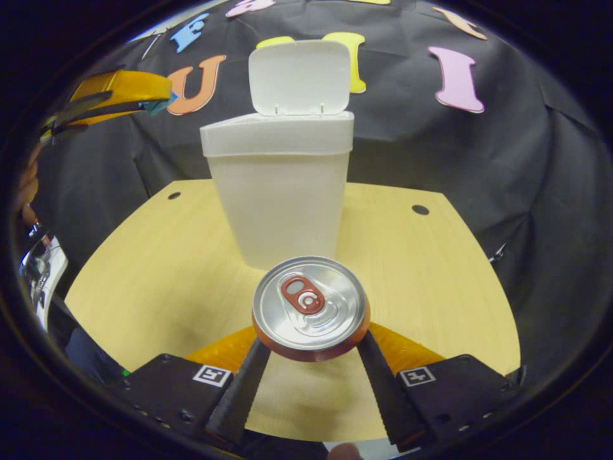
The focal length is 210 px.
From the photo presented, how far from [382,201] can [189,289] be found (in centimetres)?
54.4

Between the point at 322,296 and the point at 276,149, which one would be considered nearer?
the point at 322,296

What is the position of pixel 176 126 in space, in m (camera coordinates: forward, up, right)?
(0.603, 0.487, -0.540)

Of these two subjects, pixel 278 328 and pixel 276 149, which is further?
pixel 276 149

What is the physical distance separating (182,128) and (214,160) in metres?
0.653

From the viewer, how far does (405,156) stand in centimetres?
54.0

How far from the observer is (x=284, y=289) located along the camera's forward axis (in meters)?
0.104

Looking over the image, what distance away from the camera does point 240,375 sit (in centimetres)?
6.5

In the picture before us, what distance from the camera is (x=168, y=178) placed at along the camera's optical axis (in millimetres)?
783

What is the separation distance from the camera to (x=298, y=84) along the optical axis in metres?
0.280

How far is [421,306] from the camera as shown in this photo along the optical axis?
28.4cm

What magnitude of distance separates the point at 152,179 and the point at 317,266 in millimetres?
1089

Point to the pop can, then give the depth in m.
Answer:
[310, 306], 0.096 m

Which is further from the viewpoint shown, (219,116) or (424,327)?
(219,116)

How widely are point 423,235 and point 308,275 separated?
422 millimetres

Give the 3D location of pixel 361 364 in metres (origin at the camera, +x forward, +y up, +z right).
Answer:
(0.219, -0.213, 0.074)

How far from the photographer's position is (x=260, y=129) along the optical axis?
19.2cm

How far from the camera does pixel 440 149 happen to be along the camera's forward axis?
0.483 m
